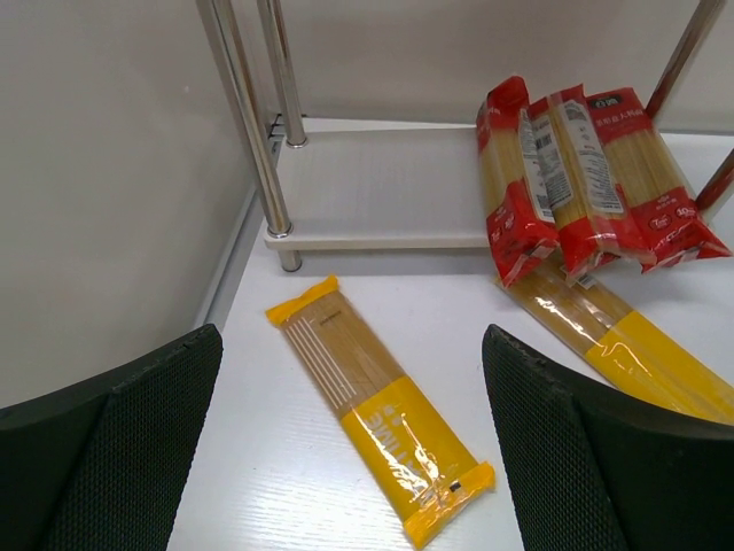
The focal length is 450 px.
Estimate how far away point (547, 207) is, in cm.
46.6
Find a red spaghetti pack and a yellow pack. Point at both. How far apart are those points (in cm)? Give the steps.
Red spaghetti pack: pixel (521, 229), depth ≈ 43.6 cm
Yellow pack: pixel (424, 470), depth ≈ 39.7 cm
Difference in the image plane ≈ 23.8 cm
Depth difference = 43.6 − 39.7 = 3.9 cm
Total distance = √(difference in the image plane² + depth difference²) = √(23.8² + 3.9²) = 24.1 cm
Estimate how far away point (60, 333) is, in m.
0.365
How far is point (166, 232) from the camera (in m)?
0.506
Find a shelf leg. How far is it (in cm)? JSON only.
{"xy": [287, 91], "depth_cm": 53.3}
